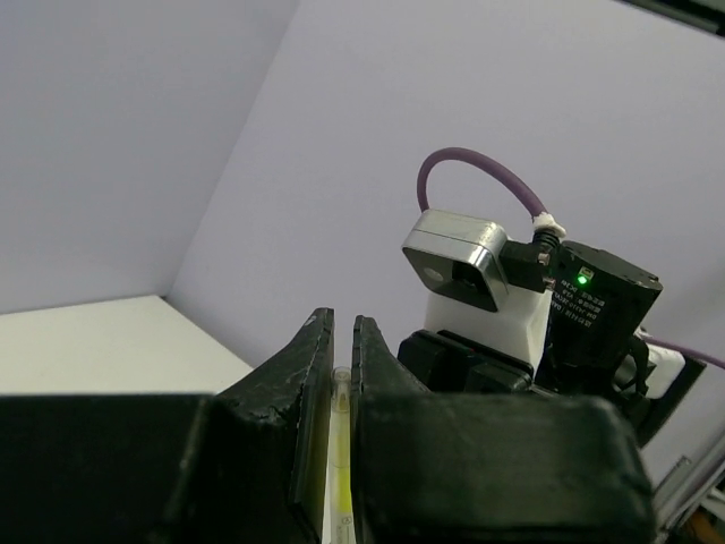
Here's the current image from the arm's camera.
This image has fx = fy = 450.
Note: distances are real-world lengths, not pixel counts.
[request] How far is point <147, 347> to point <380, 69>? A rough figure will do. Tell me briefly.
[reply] roughly 64cm
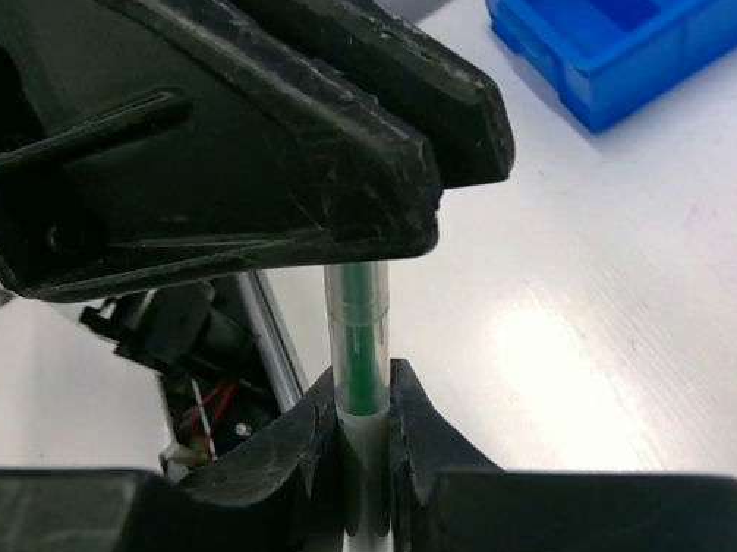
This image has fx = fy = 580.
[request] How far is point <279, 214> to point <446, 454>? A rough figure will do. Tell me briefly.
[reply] roughly 4cm
